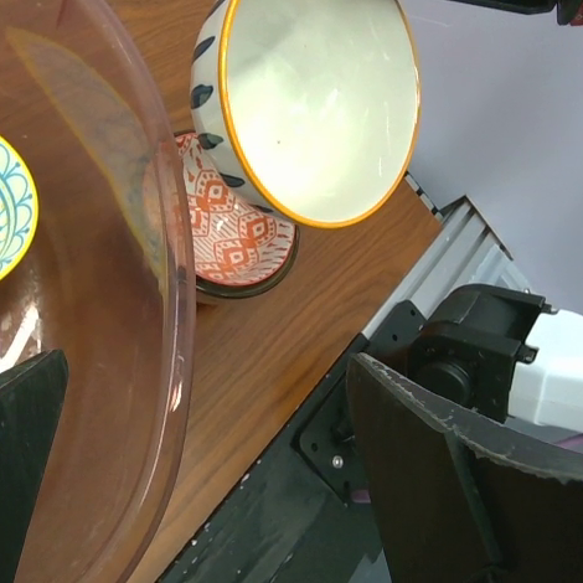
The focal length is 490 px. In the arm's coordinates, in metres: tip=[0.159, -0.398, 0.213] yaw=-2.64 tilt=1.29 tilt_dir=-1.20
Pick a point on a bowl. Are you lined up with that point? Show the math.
Bowl: at (304, 83)
Spot straight below the gripper: (162, 393)
Gap right in the image ≈ 0.053 m
Gap up in the image ≈ 0.150 m
Image right, in the arm's axes = (cos(yaw), sin(yaw)) = (cos(-2.64), sin(-2.64)) = (-0.877, -0.481)
Image up, in the arm's axes = (-sin(yaw), cos(yaw)) = (0.481, -0.877)
Move = gap right · image right + gap up · image up = 0.053 · (-0.877, -0.481) + 0.150 · (0.481, -0.877) = (0.026, -0.157) m
Target = tip + move = (0.159, -0.398) + (0.026, -0.157) = (0.185, -0.555) m
Distance to move = √(0.026² + (-0.157)²) = 0.159 m
Lined up (within 0.02 m)? 0.159 ≥ 0.02, so no
